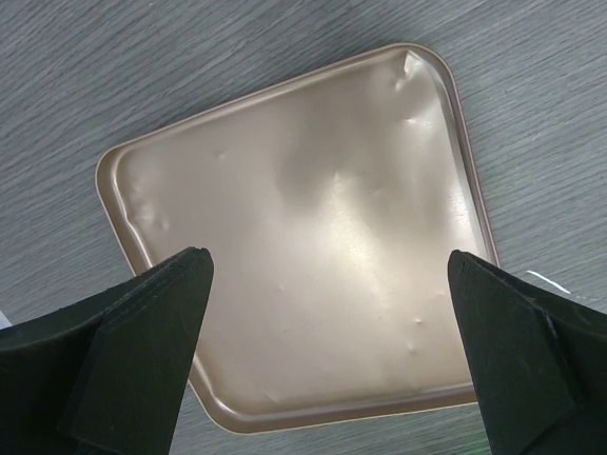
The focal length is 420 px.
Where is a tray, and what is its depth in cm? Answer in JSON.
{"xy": [327, 188], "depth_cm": 20.4}
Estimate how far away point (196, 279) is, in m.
0.13
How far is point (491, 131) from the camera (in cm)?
18.5
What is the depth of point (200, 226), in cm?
22.3
